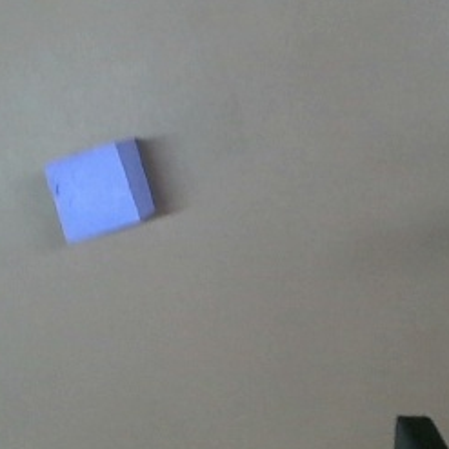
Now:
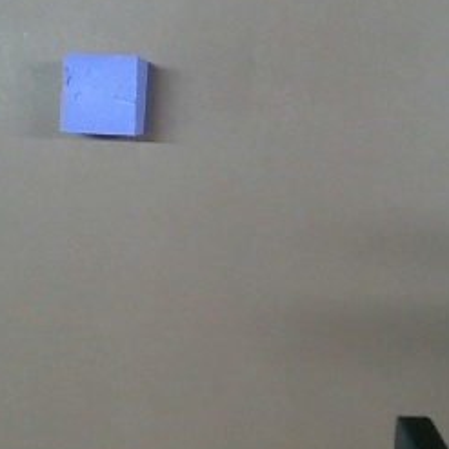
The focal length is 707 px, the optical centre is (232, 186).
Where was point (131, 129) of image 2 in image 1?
[136, 214]
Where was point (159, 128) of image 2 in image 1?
[168, 198]
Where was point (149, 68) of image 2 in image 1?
[137, 144]
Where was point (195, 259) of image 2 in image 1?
[250, 315]
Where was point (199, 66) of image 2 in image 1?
[184, 123]
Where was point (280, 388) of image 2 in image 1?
[384, 417]
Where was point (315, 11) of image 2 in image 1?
[280, 25]
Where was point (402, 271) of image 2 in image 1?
out of view
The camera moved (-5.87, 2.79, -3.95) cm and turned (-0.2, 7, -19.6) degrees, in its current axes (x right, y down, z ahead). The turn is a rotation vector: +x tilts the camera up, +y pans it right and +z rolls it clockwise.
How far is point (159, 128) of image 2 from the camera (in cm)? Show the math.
Same point in image 1: (168, 198)
Lens distortion: small
Corrected for the turn = (168, 198) rotated by (0.2, -7, 19.6) degrees = (81, 158)
Parallax in x = 81 - 159 = -78 px
Pixels from centre = 81 - 232 = -151 px
Depth = (focal length · move right - pixels from centre · move ahead) / parallax = (707 · (-5.87) - (-151) · (-3.95)) / (-78) = (-4150.09 - 596.45) / (-78) = -4746.54 / (-78) = 60.9 cm
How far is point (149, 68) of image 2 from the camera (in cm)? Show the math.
Same point in image 1: (137, 144)
Lens distortion: small
Corrected for the turn = (137, 144) rotated by (0.2, -7, 19.6) degrees = (70, 96)
Parallax in x = 70 - 149 = -79 px
Pixels from centre = 70 - 232 = -162 px
Depth = (focal length · move right - pixels from centre · move ahead) / parallax = (707 · (-5.87) - (-162) · (-3.95)) / (-79) = (-4150.09 - 639.9) / (-79) = -4789.99 / (-79) = 60.6 cm
